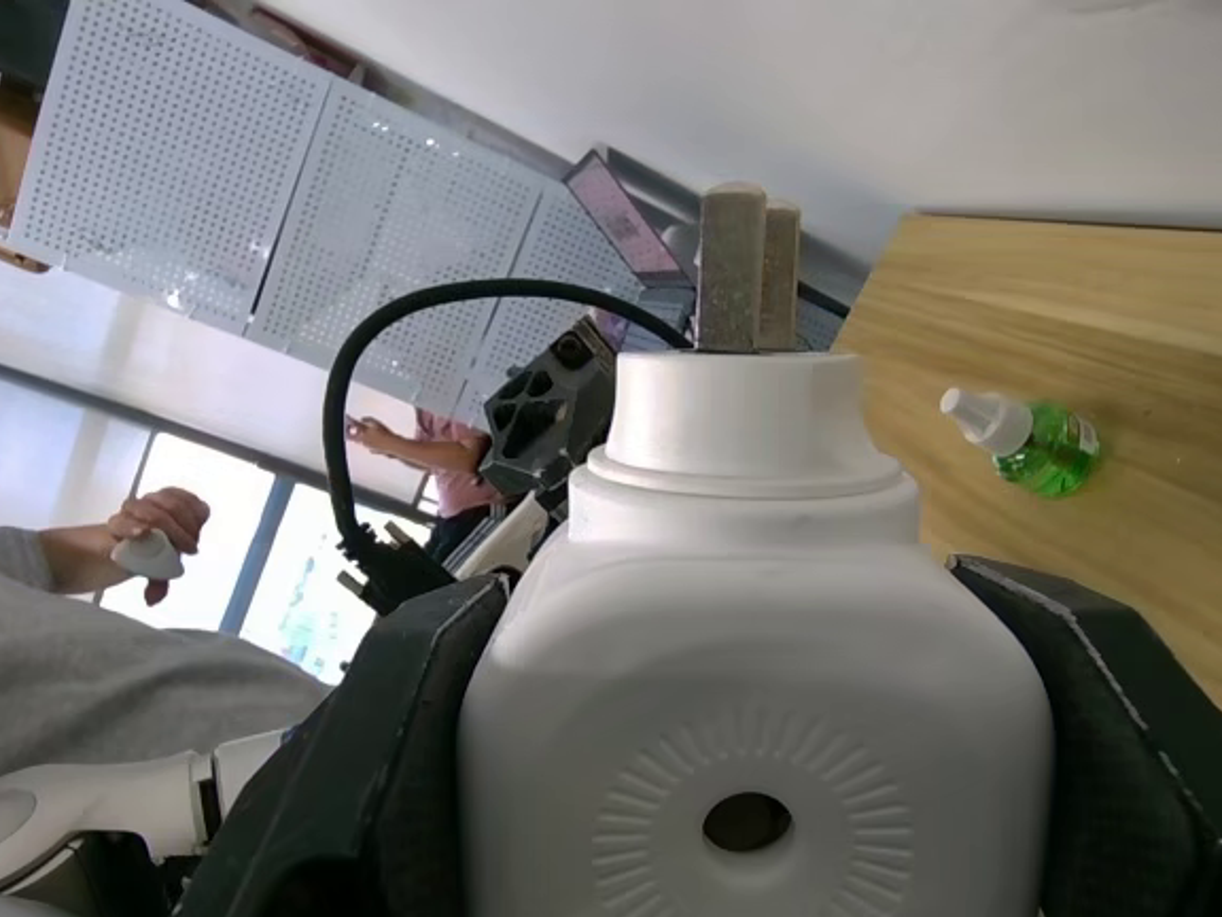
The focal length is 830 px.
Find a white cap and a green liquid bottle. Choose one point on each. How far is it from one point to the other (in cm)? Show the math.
White cap: at (996, 423), depth ≈ 39.6 cm
Green liquid bottle: at (1044, 446), depth ≈ 40.5 cm
Offset in the image plane ≈ 3.0 cm
Depth offset = 40.5 − 39.6 = 0.9 cm
Total distance = √(offset in the image plane² + depth offset²) = √(3.0² + 0.9²) = 3.1 cm
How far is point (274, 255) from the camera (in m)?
1.44
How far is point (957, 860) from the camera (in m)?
0.08
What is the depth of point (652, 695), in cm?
7.3
